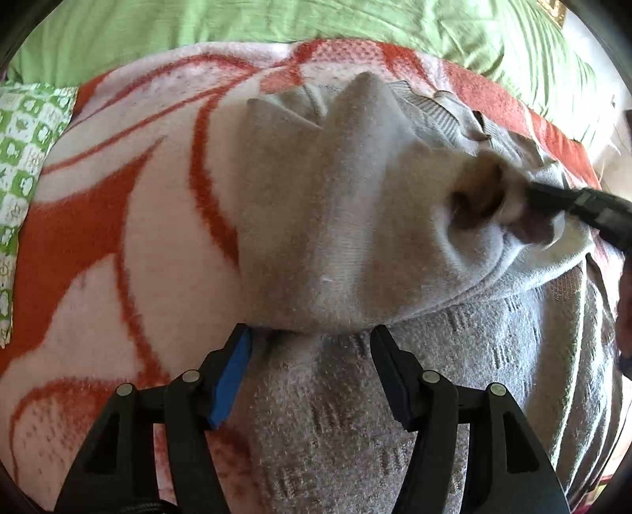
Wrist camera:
Prompt: In the actual world, the grey sweater at (355, 221) is how far from the spot at pixel (188, 455), in metres?
Response: I get 0.107m.

Prompt: Depth check: which is nearer the camera, the spot at pixel (238, 328) or the orange-and-white blanket at (118, 221)?
Response: Closer: the spot at pixel (238, 328)

Prompt: What distance separates the spot at pixel (254, 459) from the camera, in metres?
Response: 0.092m.

